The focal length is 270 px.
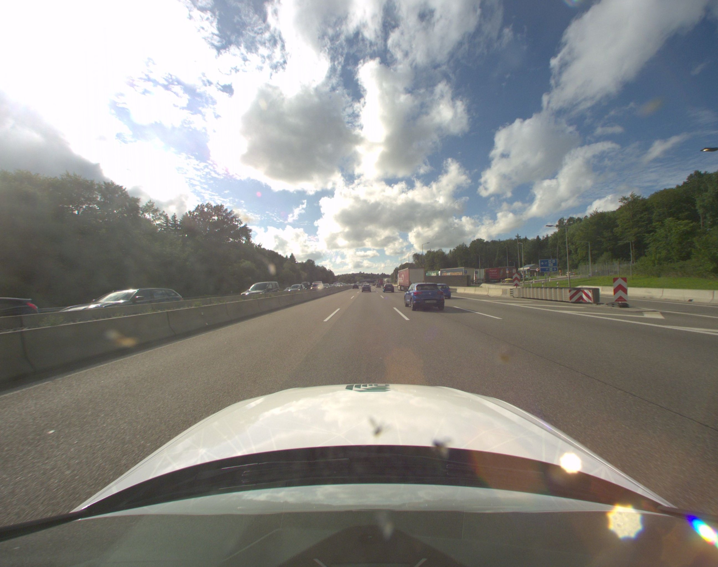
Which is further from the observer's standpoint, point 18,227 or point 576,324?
point 18,227

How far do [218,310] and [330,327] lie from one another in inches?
203

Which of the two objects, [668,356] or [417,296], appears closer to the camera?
[668,356]

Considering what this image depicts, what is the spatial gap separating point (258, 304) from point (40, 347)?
10.3 m

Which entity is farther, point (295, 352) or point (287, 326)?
point (287, 326)

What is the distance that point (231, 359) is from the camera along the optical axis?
5.67 meters

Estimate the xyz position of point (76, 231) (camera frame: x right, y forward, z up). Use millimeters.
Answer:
(-42898, 40008, 7476)

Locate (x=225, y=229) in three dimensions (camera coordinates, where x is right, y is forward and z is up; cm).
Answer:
(-3315, 6438, 1246)

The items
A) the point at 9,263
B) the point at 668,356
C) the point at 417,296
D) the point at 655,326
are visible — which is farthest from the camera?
the point at 9,263

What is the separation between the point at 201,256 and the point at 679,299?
74739 mm

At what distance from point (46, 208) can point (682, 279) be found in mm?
76847

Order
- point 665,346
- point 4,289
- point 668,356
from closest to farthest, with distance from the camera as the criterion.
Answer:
point 668,356
point 665,346
point 4,289

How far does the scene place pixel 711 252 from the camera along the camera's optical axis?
1147 inches

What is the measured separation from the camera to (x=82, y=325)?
596 centimetres

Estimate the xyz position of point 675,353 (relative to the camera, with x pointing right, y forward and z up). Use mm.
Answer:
(6250, 5387, -1410)

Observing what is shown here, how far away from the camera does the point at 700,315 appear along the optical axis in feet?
34.8

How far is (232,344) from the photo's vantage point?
7190mm

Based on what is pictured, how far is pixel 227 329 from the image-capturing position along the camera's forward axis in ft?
31.4

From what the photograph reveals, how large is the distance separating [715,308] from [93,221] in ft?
218

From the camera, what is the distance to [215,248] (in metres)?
65.3

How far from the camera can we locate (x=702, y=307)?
13.6m

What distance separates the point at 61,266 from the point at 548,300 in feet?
183

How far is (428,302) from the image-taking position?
1322cm
